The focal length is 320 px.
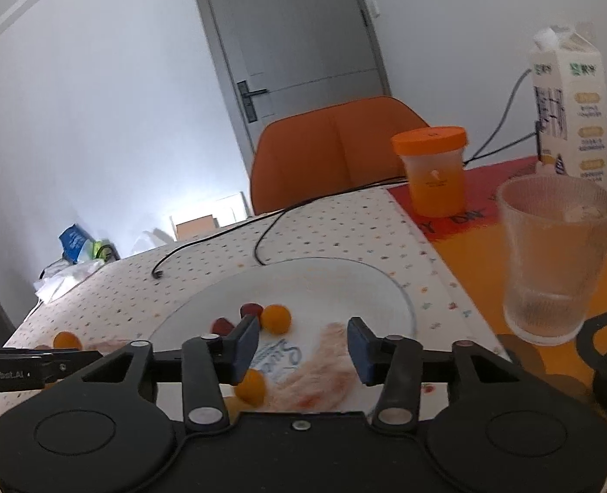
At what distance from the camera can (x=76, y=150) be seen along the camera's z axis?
157.9 cm

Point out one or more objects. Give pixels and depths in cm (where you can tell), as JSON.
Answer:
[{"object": "small orange fruit", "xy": [251, 385]}, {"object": "orange-lidded jar", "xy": [432, 167], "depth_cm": 36.6}, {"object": "ribbed clear cup", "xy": [553, 257]}, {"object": "milk carton", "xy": [570, 102]}, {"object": "white plate", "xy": [379, 288], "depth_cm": 23.6}]

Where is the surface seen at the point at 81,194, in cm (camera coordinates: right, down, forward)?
(-141.1, -33.3, 169.1)

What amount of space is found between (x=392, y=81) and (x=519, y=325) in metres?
1.669

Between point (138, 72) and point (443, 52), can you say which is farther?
point (138, 72)

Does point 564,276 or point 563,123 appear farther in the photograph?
point 563,123

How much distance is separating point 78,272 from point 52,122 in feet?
5.524

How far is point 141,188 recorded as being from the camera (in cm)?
172.9

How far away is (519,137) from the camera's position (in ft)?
2.381

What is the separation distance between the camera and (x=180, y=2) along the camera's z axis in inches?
51.73

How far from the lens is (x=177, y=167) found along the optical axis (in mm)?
1703

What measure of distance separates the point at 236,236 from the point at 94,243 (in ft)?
5.695

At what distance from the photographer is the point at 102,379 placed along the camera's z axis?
2.69 inches

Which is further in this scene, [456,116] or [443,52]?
[456,116]

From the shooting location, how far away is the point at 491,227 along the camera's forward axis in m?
0.336

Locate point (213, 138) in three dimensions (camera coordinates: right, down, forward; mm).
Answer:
(-492, -591, 1658)

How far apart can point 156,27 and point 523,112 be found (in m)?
1.791

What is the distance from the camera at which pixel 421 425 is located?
2.14 inches
